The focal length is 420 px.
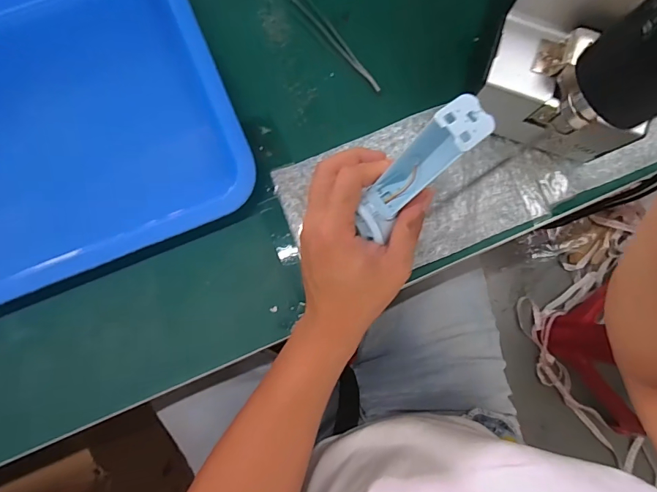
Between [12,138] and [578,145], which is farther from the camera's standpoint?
[12,138]

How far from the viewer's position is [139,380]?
359mm

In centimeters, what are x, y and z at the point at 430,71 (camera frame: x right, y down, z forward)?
(9.5, -15.9, 38.0)

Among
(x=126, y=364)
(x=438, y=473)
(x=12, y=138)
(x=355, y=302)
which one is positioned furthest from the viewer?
(x=12, y=138)

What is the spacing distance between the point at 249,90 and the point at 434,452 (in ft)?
1.145

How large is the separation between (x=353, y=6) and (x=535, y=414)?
1069mm

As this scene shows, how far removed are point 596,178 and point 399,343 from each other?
290mm

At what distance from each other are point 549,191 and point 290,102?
244 millimetres

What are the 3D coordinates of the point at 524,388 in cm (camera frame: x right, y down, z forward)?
(51.9, 37.6, 106.9)

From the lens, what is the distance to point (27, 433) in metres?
0.352

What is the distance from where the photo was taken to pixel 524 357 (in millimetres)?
1075

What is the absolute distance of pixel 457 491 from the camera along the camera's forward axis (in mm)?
309

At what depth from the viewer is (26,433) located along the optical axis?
35.3 cm

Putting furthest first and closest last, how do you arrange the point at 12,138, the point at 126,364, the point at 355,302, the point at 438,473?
the point at 12,138
the point at 126,364
the point at 438,473
the point at 355,302

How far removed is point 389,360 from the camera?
0.523 metres

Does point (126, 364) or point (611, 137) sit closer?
point (611, 137)

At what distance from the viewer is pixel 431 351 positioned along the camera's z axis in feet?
1.689

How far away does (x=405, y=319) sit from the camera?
533 mm

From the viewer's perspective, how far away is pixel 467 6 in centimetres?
37.9

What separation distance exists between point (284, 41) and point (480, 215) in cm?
23.4

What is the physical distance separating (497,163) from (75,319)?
38.6 cm

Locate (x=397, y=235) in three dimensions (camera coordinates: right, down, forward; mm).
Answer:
(50, -8, 295)

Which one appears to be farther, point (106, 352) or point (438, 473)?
point (106, 352)
